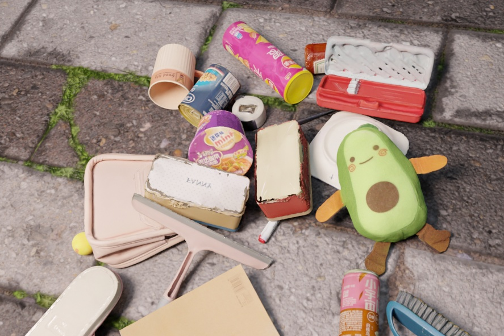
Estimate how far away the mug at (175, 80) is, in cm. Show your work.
Opposite edges: (189, 49), (152, 102)
Actual span ≈ 13.0 cm
Span in pixels = √((189 − 152)² + (102 − 49)²) = 65 px
Focal length ≈ 520 px
Distance = focal length × actual span ÷ span in pixels = 520 × 13.0 ÷ 65 = 104.0 cm
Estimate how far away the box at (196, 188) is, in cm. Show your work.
Opposite edges: (147, 178), (245, 206)
Actual span ≈ 17.2 cm
Span in pixels = √((245 − 147)² + (206 − 178)²) = 102 px
Distance = focal length × actual span ÷ span in pixels = 520 × 17.2 ÷ 102 = 87.7 cm
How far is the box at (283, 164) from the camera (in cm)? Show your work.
Opposite edges: (278, 124), (284, 219)
Actual span ≈ 16.4 cm
Span in pixels = √((284 − 278)² + (219 − 124)²) = 95 px
Distance = focal length × actual span ÷ span in pixels = 520 × 16.4 ÷ 95 = 89.8 cm
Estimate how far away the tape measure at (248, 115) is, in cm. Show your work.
Opposite edges: (231, 111), (266, 111)
Actual span ≈ 6.7 cm
Span in pixels = 266 − 231 = 35 px
Distance = focal length × actual span ÷ span in pixels = 520 × 6.7 ÷ 35 = 99.5 cm
